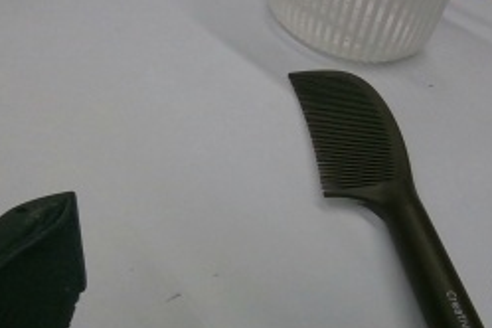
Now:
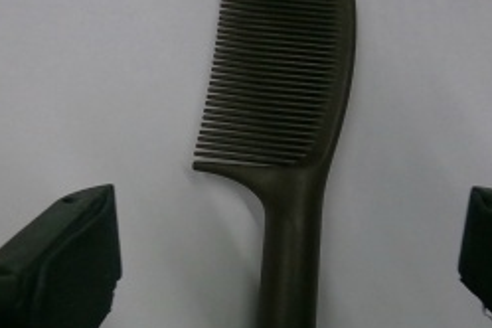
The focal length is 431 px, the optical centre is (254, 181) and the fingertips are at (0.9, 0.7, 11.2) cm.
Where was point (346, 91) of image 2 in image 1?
[401, 141]
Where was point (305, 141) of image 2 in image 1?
[388, 165]
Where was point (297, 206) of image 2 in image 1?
[403, 200]
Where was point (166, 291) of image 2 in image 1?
[330, 283]
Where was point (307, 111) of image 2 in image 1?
[382, 151]
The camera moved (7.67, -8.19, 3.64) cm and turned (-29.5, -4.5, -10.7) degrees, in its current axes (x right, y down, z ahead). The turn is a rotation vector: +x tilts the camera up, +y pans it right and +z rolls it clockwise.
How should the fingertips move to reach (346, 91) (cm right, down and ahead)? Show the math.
Same point in image 1: (401, 141)
Lens distortion: small
Without the rotation = (401, 141) rotated by (29.5, 4.5, 10.7) degrees = (504, -81)
Disparity in y = -81 − 91 = -172 px
Pixels from centre = -81 − 181 = -262 px
Depth = (focal length × move down − pixels from centre × move ahead) ÷ disparity = (431 × (-8.19) − (-262) × 3.64) ÷ (-172) = (-3529.89 − (-953.68)) ÷ (-172) = -2576.21 ÷ (-172) = 15.0 cm
Right of the camera = (x − centre x) × depth ÷ focal length = (346 − 254) × 15.0 ÷ 431 = 3.2 cm
Down from the camera = (y − centre y) × depth ÷ focal length = (91 − 181) × 15.0 ÷ 431 = -3.1 cm
Offset = (right, down, depth) − fingertips = (3.2, -3.1, 15.0) − (0.9, 0.7, 11.2) = (2.3, -3.8, 3.8) cm
Between the fingers? no
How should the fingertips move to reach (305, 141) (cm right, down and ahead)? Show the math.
Same point in image 1: (388, 165)
Lens distortion: small
Without the rotation = (388, 165) rotated by (29.5, 4.5, 10.7) degrees = (475, -51)
Disparity in y = -51 − 141 = -192 px
Pixels from centre = -51 − 181 = -232 px
Depth = (focal length × move down − pixels from centre × move ahead) ÷ disparity = (431 × (-8.19) − (-232) × 3.64) ÷ (-192) = (-3529.89 − (-844.48)) ÷ (-192) = -2685.41 ÷ (-192) = 14.0 cm
Right of the camera = (x − centre x) × depth ÷ focal length = (305 − 254) × 14.0 ÷ 431 = 1.7 cm
Down from the camera = (y − centre y) × depth ÷ focal length = (141 − 181) × 14.0 ÷ 431 = -1.3 cm
Offset = (right, down, depth) − fingertips = (1.7, -1.3, 14.0) − (0.9, 0.7, 11.2) = (0.8, -2.0, 2.8) cm
Between the fingers? no
